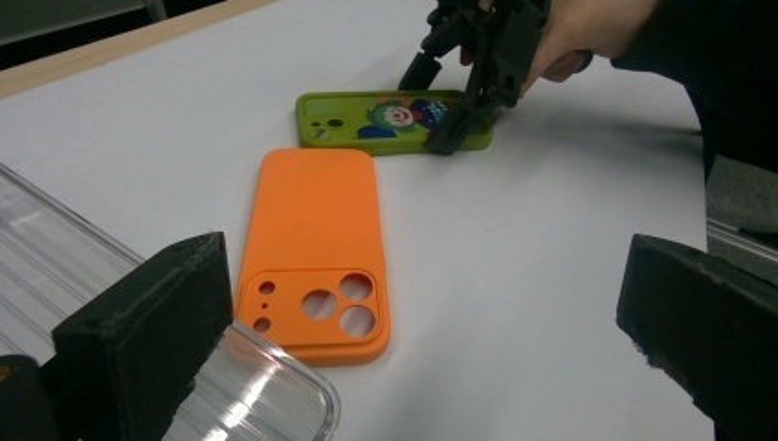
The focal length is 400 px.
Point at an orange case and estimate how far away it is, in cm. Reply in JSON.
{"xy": [312, 282], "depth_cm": 20.2}
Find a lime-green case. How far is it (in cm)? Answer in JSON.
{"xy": [378, 122], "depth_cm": 31.3}
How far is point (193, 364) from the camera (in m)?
0.07
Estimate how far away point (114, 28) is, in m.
1.83
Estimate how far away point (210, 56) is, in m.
0.39
